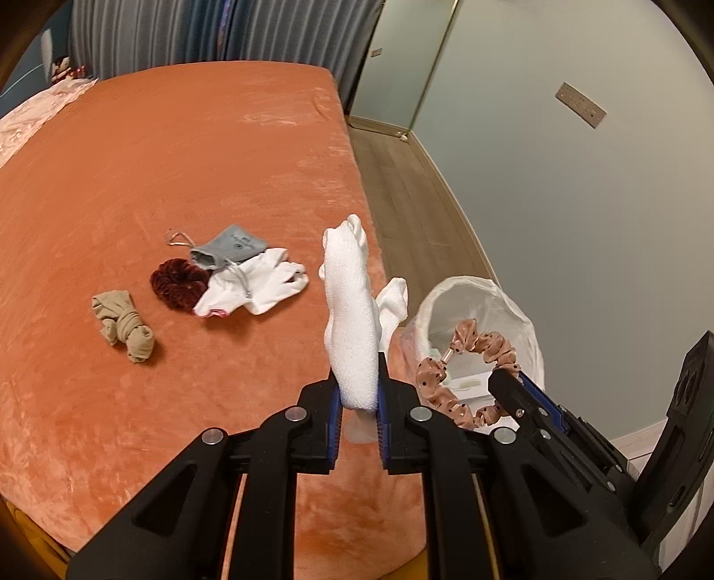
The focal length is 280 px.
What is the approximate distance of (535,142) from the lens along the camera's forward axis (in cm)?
86.5

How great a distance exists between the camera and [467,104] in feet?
4.041

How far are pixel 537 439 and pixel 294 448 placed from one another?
0.332 ft

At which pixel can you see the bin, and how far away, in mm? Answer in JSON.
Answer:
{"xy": [513, 324], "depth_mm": 429}

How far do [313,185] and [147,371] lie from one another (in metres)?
0.406

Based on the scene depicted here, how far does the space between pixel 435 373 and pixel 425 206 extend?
1.383m

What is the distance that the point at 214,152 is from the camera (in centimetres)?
46.3

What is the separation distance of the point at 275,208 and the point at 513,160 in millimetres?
1124

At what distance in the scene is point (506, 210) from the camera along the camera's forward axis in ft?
3.575

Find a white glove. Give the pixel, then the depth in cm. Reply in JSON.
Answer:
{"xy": [263, 285], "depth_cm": 32.0}

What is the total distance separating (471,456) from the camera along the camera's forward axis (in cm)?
6.5

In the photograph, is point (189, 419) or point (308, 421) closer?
point (308, 421)

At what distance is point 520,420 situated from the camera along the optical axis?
0.379 feet

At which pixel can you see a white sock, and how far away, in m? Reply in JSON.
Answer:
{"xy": [350, 321], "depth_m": 0.112}

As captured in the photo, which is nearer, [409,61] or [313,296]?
[313,296]

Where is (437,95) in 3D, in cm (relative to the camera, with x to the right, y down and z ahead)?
(54.4, -133.5, 148.1)

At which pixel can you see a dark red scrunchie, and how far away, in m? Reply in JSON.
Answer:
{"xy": [176, 283], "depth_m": 0.290}

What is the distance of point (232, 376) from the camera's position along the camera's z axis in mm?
268

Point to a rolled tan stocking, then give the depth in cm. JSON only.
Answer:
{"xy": [125, 325], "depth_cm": 21.8}

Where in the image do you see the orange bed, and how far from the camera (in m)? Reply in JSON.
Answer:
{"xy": [178, 156], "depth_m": 0.434}

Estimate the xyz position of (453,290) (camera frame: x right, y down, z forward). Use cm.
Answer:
(14.6, 0.0, 40.4)

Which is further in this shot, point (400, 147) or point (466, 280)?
point (400, 147)

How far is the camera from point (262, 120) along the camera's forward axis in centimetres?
57.8
